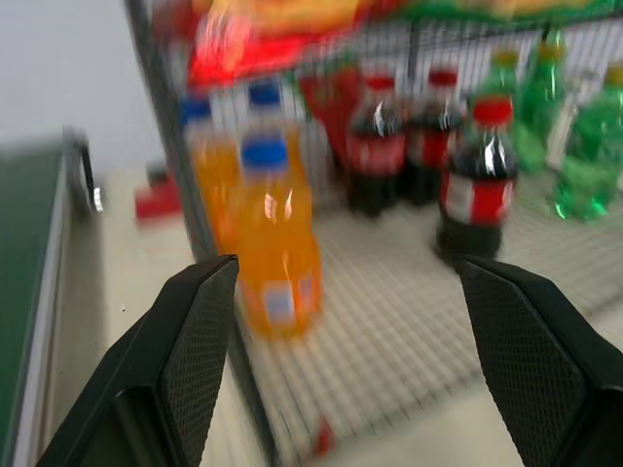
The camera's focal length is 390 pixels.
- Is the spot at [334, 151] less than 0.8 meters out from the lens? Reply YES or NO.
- YES.
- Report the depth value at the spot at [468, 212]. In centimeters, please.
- Along the camera's viewing axis, the spot at [468, 212] is 32.0 centimeters out.
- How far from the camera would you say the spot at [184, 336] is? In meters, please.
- The spot at [184, 336] appears at a camera distance of 0.066 meters.
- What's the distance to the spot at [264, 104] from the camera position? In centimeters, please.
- Looking through the camera, the spot at [264, 104] is about 33.1 centimeters away.
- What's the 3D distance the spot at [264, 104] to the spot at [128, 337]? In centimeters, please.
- Measured in 3D, the distance from the spot at [264, 104] to the spot at [128, 337] is 29.5 centimeters.
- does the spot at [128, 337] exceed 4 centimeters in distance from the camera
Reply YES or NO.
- YES.
